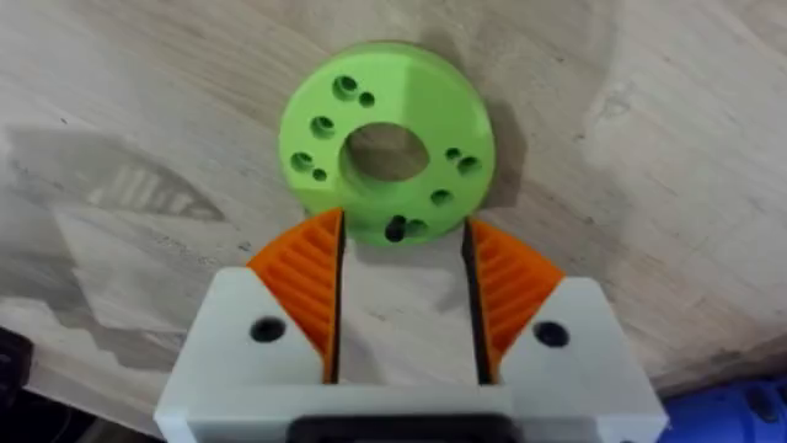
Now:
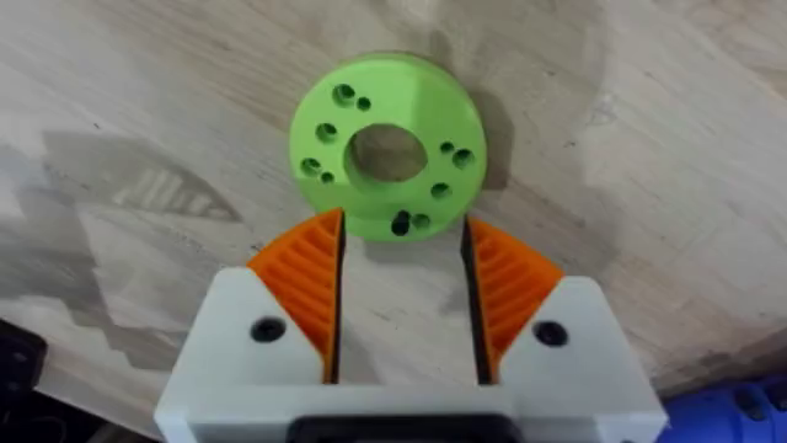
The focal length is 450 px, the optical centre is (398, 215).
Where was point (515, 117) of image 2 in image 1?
[519, 108]
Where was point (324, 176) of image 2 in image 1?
[315, 173]
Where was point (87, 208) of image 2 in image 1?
[62, 208]
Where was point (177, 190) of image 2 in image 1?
[156, 188]
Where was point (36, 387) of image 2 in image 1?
[25, 386]
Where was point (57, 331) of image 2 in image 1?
[42, 332]
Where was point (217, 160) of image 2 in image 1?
[196, 157]
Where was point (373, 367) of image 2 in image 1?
[372, 366]
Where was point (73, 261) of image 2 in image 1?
[52, 262]
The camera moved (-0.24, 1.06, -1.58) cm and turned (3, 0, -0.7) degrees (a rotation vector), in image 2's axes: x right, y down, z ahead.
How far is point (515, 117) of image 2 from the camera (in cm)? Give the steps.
Same point in image 1: (519, 108)
Lens distortion: small
Corrected for the turn = (519, 108) rotated by (-3, 0, 0.7) degrees = (519, 134)
Parallax in y = 134 - 117 = 17 px
Pixels from centre = 134 - 215 = -81 px
Depth = (focal length * move down - pixels from centre * move ahead) / parallax = (450 * 1.06 - (-81) * (-1.58)) / 17 = (477 - 127.98) / 17 = 349.02 / 17 = 20.5 cm
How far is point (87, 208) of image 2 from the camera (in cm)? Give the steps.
Same point in image 1: (62, 208)
Lens distortion: small
Corrected for the turn = (62, 208) rotated by (-3, 0, 0.7) degrees = (62, 227)
Parallax in x = 62 - 87 = -25 px
Pixels from centre = 62 - 398 = -336 px
Depth = (focal length * move right - pixels from centre * move ahead) / parallax = (450 * (-0.24) - (-336) * (-1.58)) / (-25) = (-108 - 530.88) / (-25) = -638.88 / (-25) = 25.6 cm
